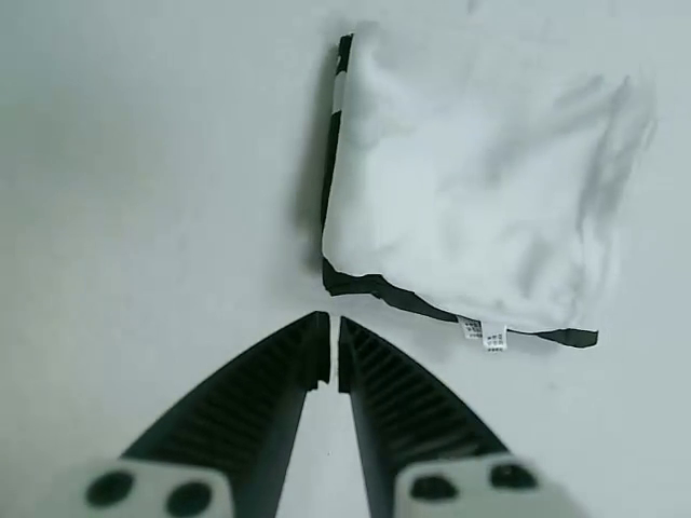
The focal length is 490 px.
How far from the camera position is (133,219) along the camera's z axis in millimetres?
254

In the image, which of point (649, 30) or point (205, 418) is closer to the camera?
point (205, 418)

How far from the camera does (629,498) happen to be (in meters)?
0.30

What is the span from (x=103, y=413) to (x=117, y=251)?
0.275 ft

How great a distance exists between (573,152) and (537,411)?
0.16m

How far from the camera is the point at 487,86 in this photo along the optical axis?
264mm

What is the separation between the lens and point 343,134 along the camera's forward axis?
0.24m

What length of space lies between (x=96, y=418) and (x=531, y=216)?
0.828 ft

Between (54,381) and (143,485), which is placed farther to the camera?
(54,381)

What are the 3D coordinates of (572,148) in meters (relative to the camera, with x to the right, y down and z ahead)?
(0.130, -0.066, 0.292)

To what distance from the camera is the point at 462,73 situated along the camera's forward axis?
0.840 feet

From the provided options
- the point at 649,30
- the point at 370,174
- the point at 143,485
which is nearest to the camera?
the point at 143,485

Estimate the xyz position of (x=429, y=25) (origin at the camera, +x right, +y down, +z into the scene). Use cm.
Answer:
(4.2, -13.3, 27.7)

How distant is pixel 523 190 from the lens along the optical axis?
10.49 inches

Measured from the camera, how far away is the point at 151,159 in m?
0.26

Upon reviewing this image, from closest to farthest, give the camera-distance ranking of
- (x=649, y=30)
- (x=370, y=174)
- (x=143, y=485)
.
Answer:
(x=143, y=485), (x=370, y=174), (x=649, y=30)

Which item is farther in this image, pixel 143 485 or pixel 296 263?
pixel 296 263

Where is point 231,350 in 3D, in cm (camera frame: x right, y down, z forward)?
(-6.6, 4.9, 26.3)

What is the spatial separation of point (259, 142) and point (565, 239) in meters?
0.18

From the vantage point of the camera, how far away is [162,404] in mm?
257

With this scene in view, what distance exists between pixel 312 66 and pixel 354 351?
0.20m

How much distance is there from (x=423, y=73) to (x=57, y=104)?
0.610ft

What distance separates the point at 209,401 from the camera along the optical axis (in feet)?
0.31
